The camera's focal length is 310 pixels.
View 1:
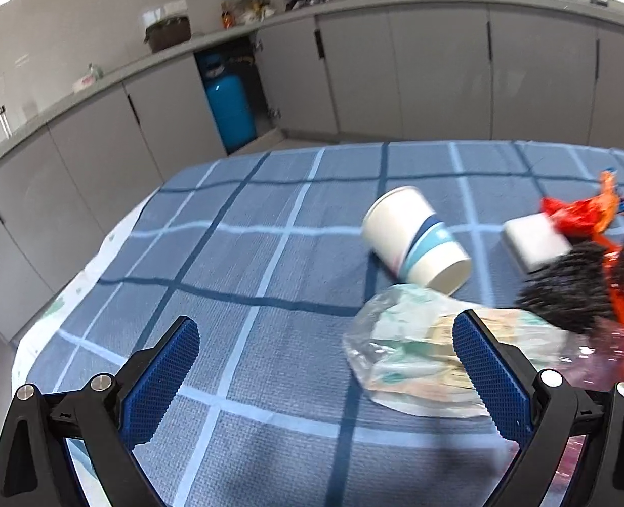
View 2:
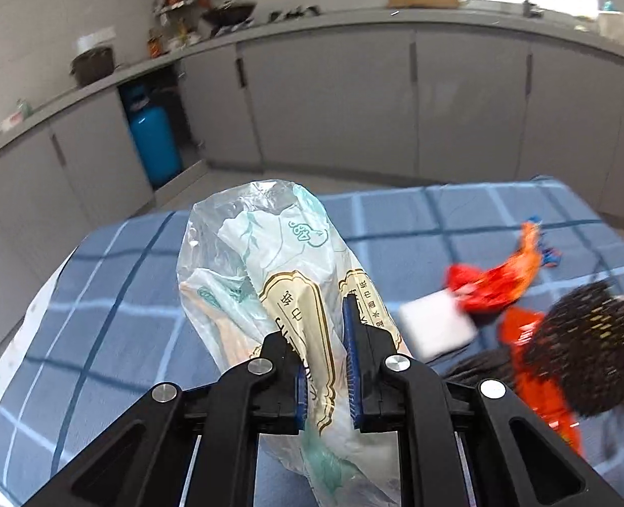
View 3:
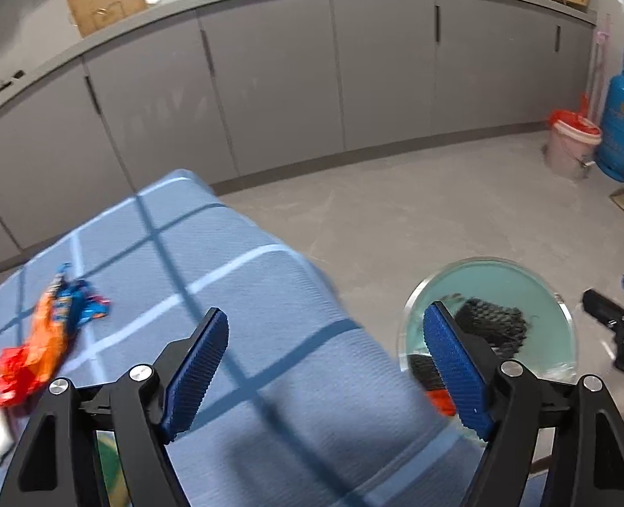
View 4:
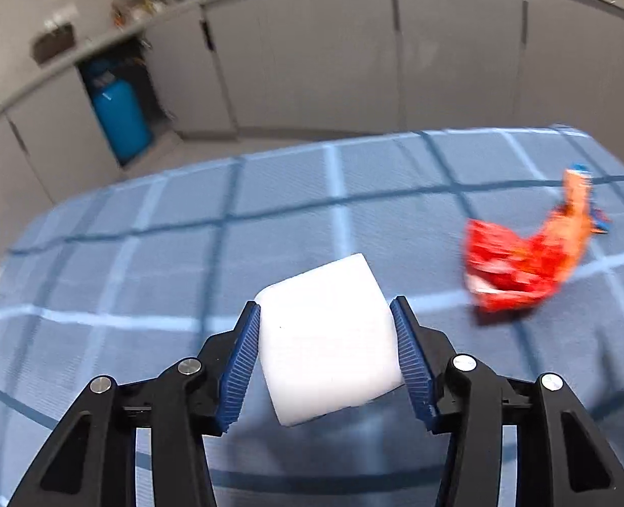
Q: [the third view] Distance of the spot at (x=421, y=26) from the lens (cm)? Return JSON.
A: {"value_cm": 86.5}
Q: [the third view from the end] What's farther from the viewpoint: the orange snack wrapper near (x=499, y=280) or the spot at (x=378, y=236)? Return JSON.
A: {"value": "spot at (x=378, y=236)"}
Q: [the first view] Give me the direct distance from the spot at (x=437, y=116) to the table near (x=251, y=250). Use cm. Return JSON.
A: {"value_cm": 119.3}
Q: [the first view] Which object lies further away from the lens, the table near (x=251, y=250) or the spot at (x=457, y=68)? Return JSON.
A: {"value": "spot at (x=457, y=68)"}
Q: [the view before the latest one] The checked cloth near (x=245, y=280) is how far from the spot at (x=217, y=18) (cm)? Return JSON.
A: {"value_cm": 90.9}
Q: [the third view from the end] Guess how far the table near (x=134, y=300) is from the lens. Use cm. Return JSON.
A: {"value_cm": 35.9}
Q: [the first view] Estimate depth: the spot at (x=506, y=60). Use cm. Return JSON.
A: {"value_cm": 82.6}
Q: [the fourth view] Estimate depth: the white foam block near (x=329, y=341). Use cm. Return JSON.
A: {"value_cm": 11.0}
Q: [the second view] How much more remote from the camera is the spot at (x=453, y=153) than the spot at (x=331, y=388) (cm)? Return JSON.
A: {"value_cm": 100.2}
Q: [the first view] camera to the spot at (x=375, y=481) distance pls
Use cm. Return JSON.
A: {"value_cm": 15.7}
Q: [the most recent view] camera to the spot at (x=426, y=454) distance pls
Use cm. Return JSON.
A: {"value_cm": 12.8}
